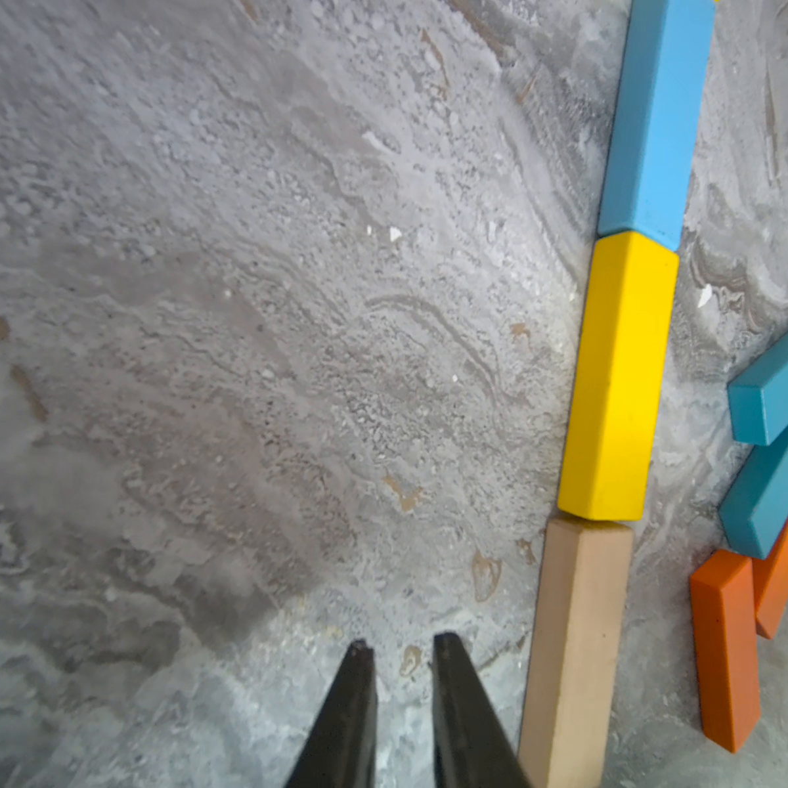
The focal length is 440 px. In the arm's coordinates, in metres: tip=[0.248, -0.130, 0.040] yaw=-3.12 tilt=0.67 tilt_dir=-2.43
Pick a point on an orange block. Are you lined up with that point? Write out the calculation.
Orange block: at (724, 578)
Spot straight below the gripper: (354, 599)
Offset right in the image: about 0.178 m
Offset up in the image: about -0.032 m, after correcting for the viewing angle (in raw pixels, the point is above the landing spot)
Image right, in the arm's axes = (cos(yaw), sin(yaw)) = (cos(-3.12), sin(-3.12)) = (-1.000, -0.022)
Image up, in the arm's axes = (-sin(yaw), cos(yaw)) = (0.022, -1.000)
Move = offset right * image right + offset up * image up = 0.178 * (-1.000, -0.022) + (-0.032) * (0.022, -1.000) = (-0.179, 0.028) m
Target = tip + move = (0.248, -0.130) + (-0.179, 0.028) = (0.069, -0.102) m
Distance to move = sqrt((-0.179)^2 + 0.028^2) = 0.181 m
Lined up (within 0.02 m)? 0.181 >= 0.02, so no
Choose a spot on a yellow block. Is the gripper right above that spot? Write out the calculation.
Yellow block: at (632, 264)
Spot straight below the gripper: (354, 599)
Offset right in the image: about 0.091 m
Offset up in the image: about 0.090 m
Image right, in the arm's axes = (cos(yaw), sin(yaw)) = (cos(-3.12), sin(-3.12)) = (-1.000, -0.022)
Image up, in the arm's axes = (-sin(yaw), cos(yaw)) = (0.022, -1.000)
Move = offset right * image right + offset up * image up = 0.091 * (-1.000, -0.022) + 0.090 * (0.022, -1.000) = (-0.089, -0.092) m
Target = tip + move = (0.248, -0.130) + (-0.089, -0.092) = (0.159, -0.222) m
Distance to move = sqrt((-0.089)^2 + (-0.092)^2) = 0.128 m
Lined up (within 0.02 m)? 0.128 >= 0.02, so no
